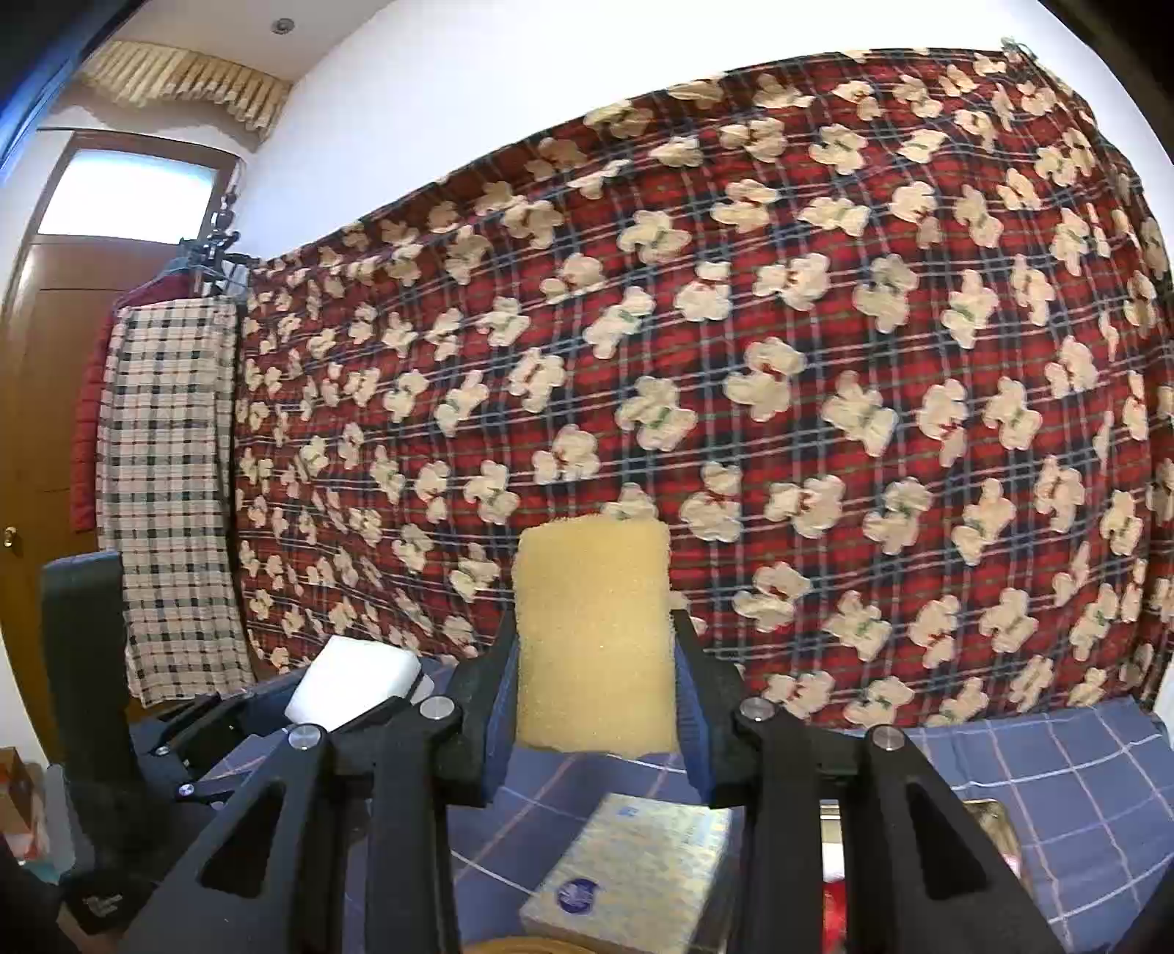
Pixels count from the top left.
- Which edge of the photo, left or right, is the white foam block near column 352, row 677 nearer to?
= left
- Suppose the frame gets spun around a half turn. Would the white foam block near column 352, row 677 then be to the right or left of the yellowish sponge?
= right
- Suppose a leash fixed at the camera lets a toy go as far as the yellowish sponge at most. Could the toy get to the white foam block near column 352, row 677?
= no
